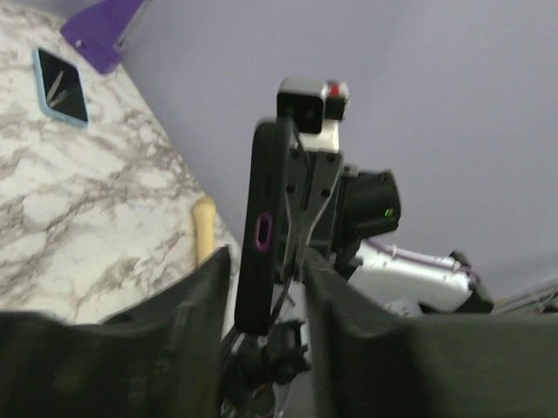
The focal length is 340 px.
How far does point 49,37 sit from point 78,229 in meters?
0.412

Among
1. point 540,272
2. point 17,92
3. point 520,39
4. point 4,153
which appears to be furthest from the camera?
point 540,272

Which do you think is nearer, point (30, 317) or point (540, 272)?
point (30, 317)

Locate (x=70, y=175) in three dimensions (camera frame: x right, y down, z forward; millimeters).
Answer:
(-327, -58, 524)

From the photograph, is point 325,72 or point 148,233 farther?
point 325,72

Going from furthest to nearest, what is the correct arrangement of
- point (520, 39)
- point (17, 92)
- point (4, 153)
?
point (520, 39)
point (17, 92)
point (4, 153)

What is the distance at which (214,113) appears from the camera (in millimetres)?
815

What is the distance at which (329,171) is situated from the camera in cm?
27.1

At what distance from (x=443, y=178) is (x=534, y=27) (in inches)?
12.21

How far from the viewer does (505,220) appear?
72.1 cm

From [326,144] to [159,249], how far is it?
1.391 feet

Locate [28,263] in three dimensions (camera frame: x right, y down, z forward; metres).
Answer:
(-0.306, 0.061, 0.408)

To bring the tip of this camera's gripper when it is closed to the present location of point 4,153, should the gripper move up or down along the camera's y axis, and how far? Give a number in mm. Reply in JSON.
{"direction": "up", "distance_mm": 99}

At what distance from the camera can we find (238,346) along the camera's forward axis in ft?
2.139

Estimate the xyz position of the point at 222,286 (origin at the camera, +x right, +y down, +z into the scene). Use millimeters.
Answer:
(-21, 27, 125)

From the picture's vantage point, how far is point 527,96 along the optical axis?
64.8 cm

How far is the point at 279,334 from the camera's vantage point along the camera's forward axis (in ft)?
1.886

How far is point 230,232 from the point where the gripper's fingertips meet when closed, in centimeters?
75.2

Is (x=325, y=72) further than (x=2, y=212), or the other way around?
(x=325, y=72)

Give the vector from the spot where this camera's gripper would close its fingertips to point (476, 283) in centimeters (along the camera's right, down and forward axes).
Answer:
(27.0, 7.6, 30.9)

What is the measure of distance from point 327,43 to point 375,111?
174 mm

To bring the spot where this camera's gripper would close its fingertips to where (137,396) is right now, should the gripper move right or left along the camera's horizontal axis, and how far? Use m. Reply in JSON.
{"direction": "left", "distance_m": 0.019}

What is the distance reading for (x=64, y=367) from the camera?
0.040 metres

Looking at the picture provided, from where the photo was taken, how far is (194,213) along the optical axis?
733 mm

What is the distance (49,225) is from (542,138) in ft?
2.837

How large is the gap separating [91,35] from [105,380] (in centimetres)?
81.0

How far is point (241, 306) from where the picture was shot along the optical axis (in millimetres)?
112
